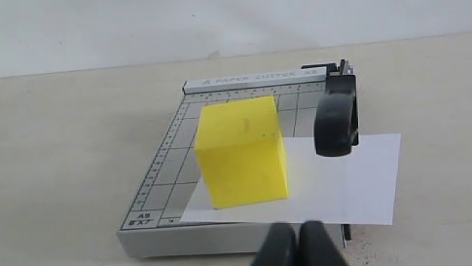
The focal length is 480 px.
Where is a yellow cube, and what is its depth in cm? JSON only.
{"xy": [238, 140], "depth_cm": 34.7}
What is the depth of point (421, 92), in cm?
53.8
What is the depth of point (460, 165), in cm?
43.3
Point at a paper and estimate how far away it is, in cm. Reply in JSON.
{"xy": [344, 189], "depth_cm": 37.5}
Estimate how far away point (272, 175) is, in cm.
36.3
